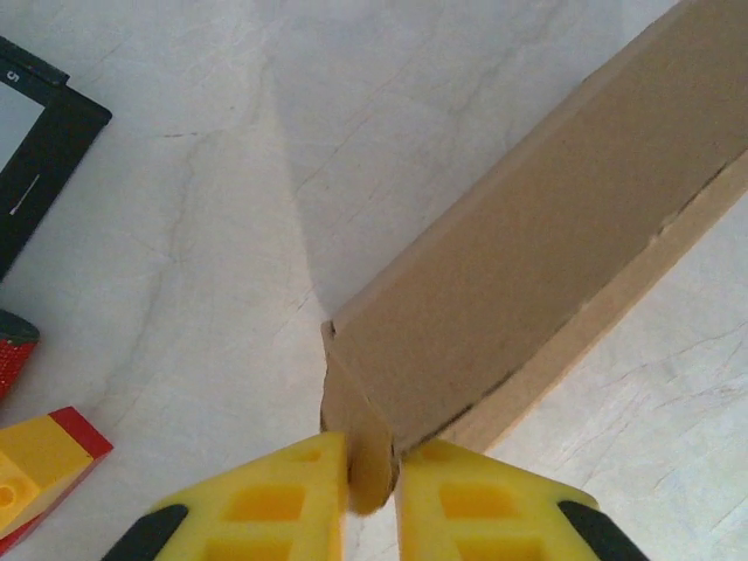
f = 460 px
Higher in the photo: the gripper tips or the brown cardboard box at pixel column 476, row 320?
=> the brown cardboard box at pixel column 476, row 320
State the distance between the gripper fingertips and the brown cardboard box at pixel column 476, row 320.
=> about 35 millimeters
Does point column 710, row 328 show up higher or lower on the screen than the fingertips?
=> higher
